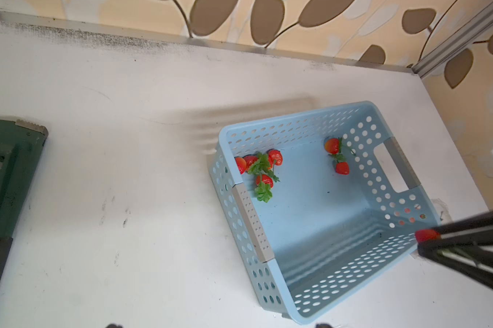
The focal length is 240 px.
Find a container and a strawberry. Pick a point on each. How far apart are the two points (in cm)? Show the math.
Container: at (319, 240), depth ≈ 36.7 cm
Strawberry: at (275, 155), depth ≈ 36.7 cm
Offset across the image ≈ 13.7 cm
Depth offset = 36.7 - 36.7 = 0.0 cm
Straight-line distance = sqrt(offset across the image^2 + depth offset^2) = sqrt(13.7^2 + 0.0^2) = 13.7 cm
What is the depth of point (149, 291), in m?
0.27
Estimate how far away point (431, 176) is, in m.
0.52
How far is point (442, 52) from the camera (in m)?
0.63
